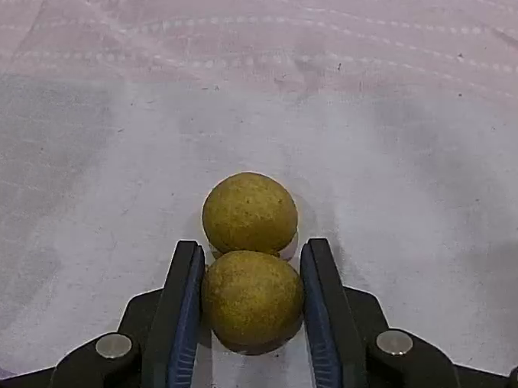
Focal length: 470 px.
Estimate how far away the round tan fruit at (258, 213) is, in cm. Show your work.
Real size ≈ 2.5 cm
Edge pixels: (202, 213), (296, 213)
Size in the image = 296 − 202 = 94 px
Distance from the camera = focal length × real size ÷ size in the image = 470 × 2.5 ÷ 94 = 12.5 cm
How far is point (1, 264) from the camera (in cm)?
13.1
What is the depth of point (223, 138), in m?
0.16
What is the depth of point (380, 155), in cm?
14.9
